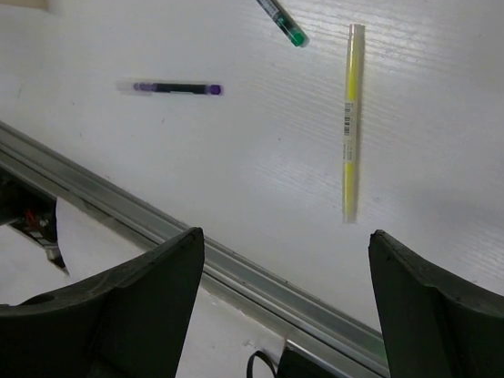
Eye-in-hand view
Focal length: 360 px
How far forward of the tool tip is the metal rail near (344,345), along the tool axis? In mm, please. 27
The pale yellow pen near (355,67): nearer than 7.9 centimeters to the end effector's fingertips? no
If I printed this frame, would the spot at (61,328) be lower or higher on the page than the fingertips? lower
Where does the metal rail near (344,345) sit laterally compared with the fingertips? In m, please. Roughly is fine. 0.05 to the right
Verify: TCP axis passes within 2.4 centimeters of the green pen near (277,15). yes
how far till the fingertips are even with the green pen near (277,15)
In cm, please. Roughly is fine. 20
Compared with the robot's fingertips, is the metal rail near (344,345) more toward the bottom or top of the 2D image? bottom
